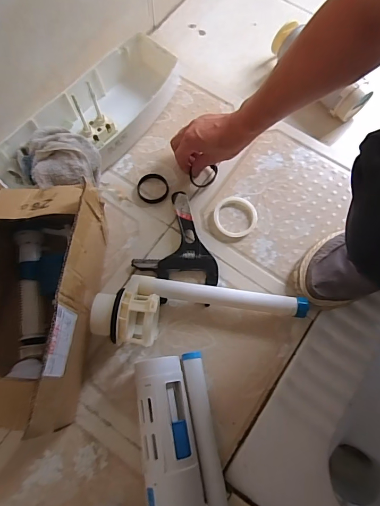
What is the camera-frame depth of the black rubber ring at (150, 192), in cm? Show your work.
Edge pixels: (136, 189), (169, 189)
Physical span across the view ≈ 5.9 cm
Apparent span = 169 - 136 = 33 px
Focal length ≈ 360 px
Depth = focal length · physical span / apparent span = 360 · 5.9 / 33 = 64.4 cm
